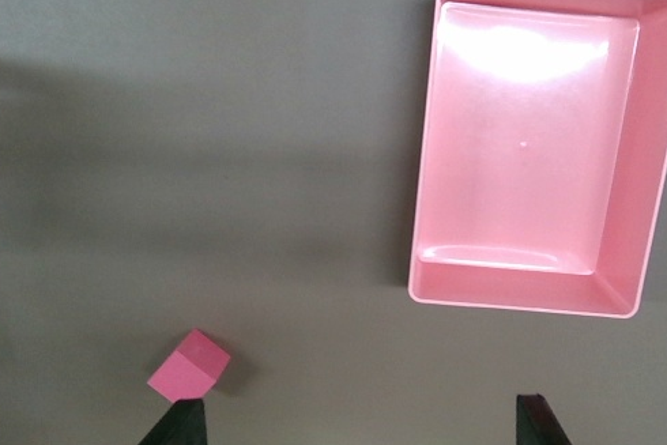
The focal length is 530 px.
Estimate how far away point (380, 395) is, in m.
0.689
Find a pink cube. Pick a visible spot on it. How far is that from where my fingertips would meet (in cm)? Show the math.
Where the fingertips would meet: pixel (362, 403), depth ≈ 16.4 cm
Pink cube: pixel (195, 366), depth ≈ 61.8 cm
Ahead = object depth − fingertip depth = 61.8 − 16.4 = 45.4 cm
Right of the fingertips ≈ -22.6 cm
Down from the fingertips ≈ 12.3 cm
Straight-line distance = √(ahead² + right² + down²) = √(45.4² + (-22.6)² + 12.3²) = 52.2 cm
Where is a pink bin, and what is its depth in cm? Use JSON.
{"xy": [554, 93], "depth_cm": 58.8}
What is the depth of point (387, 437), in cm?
70.5
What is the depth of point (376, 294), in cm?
65.4
